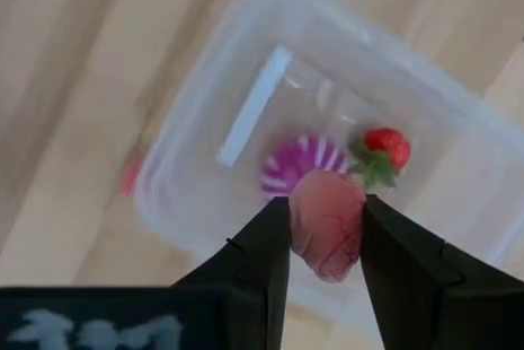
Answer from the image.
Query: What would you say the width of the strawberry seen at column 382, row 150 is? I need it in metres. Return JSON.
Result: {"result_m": 0.03}
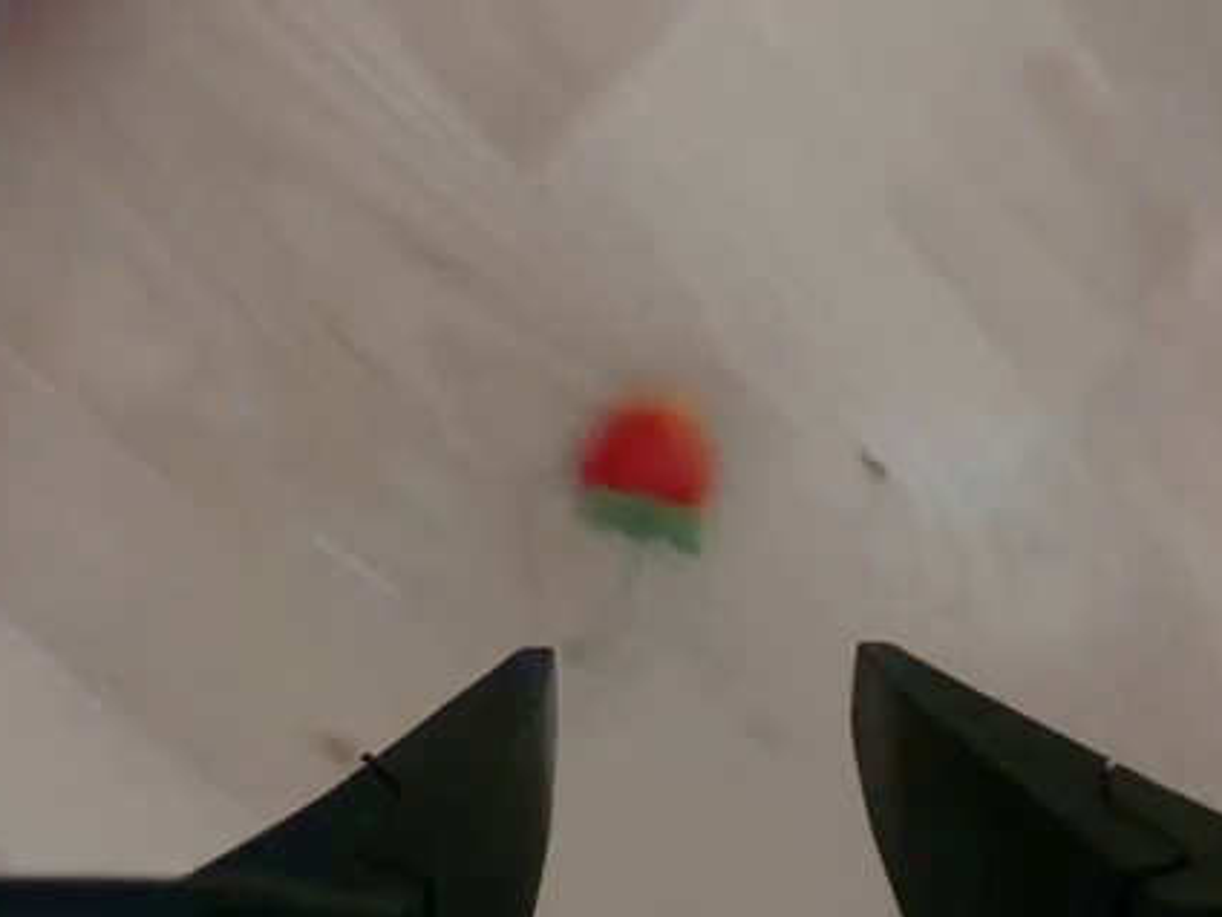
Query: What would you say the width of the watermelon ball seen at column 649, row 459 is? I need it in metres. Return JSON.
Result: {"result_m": 0.03}
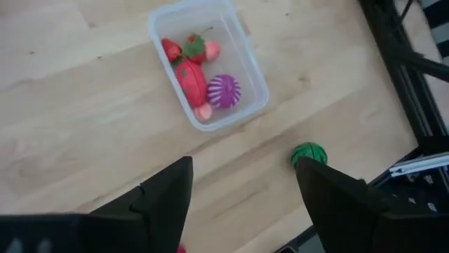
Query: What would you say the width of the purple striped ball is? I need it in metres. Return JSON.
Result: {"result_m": 0.05}
